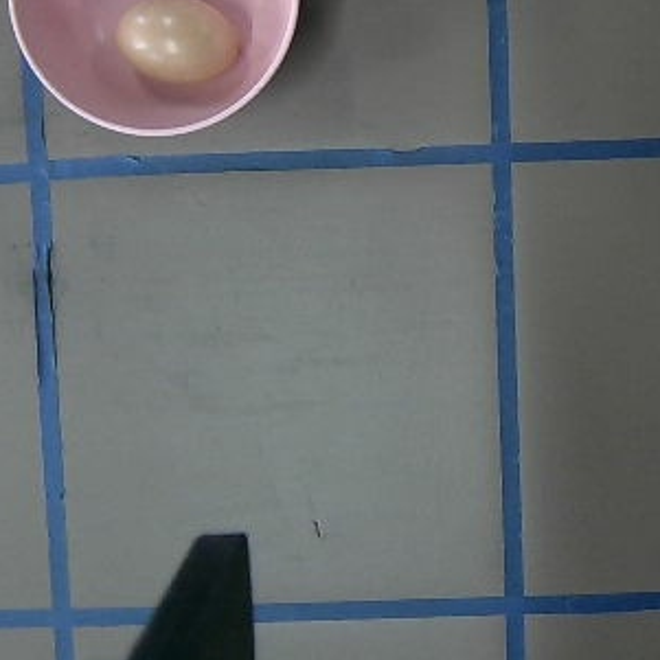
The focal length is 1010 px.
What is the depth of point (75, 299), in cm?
53.0
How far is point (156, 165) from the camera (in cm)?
52.6
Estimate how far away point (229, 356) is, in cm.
53.0
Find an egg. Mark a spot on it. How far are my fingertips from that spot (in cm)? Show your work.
Where the fingertips would meet: pixel (553, 554), depth ≈ 16.0 cm
Egg: pixel (178, 36), depth ≈ 48.5 cm
Forward = object depth - fingertip depth = 48.5 - 16.0 = 32.5 cm
Right of the fingertips ≈ -15.5 cm
Down from the fingertips ≈ -12.9 cm
Straight-line distance = √(forward² + right² + down²) = √(32.5² + (-15.5)² + (-12.9)²) = 38.2 cm
